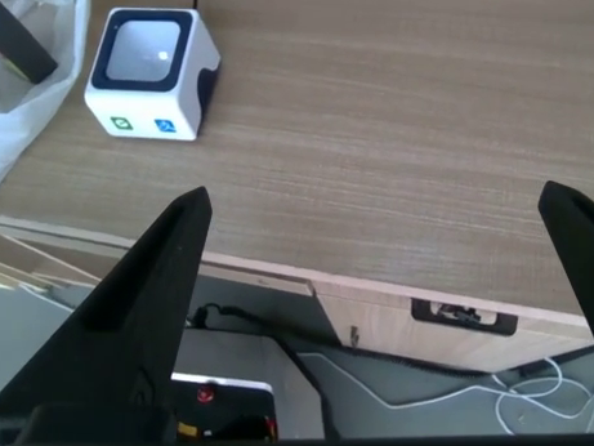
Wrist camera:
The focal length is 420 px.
Prompt: What's the additional depth of the surface at (32,266) compared with the surface at (61,61)?
Response: around 60.6 cm

Prompt: What's the additional depth of the surface at (291,351) compared with the surface at (440,297)?
Response: around 68.3 cm

Prompt: What's the additional depth of the surface at (472,375) compared with the surface at (472,353)?
Response: around 28.2 cm

Prompt: From this vantage point, how far off is the surface at (90,371)?
Response: around 7.2 cm

Prompt: Work out how far the surface at (90,371) is from the surface at (472,375).
Response: around 108.4 cm

Prompt: Tell me the distance between the surface at (32,266) and the surface at (440,297).
Response: around 108.0 cm

Prompt: Estimate how far the surface at (472,353) lies from the surface at (291,351) in the physical scene.
Response: around 47.1 cm

